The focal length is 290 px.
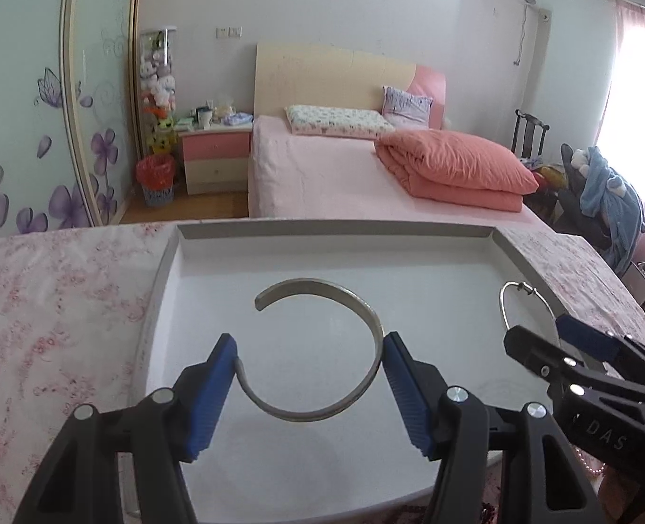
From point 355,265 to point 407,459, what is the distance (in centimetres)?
16.0

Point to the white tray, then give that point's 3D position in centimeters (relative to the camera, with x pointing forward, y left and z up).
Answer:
(198, 261), at (22.1, 10.1, 0.0)

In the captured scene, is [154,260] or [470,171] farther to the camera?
[470,171]

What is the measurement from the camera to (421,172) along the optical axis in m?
1.036

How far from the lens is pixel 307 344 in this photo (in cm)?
18.1

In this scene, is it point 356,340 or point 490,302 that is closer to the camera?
point 356,340

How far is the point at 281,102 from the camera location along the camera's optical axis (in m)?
1.765

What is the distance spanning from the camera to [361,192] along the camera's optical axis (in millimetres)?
1075

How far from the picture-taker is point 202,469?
4.30 inches

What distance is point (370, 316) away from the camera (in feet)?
0.433

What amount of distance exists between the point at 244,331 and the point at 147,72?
194.7cm

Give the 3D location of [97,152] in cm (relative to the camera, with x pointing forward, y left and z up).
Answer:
(113.8, 120.5, 60.6)

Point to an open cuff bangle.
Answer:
(373, 317)

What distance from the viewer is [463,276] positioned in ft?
0.852

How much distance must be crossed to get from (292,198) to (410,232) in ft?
2.510

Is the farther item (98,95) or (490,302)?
(98,95)

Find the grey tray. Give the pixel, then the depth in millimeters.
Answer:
(335,232), 249 millimeters

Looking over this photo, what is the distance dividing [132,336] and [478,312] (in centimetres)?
27.3

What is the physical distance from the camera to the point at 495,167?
1048mm

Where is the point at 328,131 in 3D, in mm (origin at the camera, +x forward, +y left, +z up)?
(1561, -39, 757)
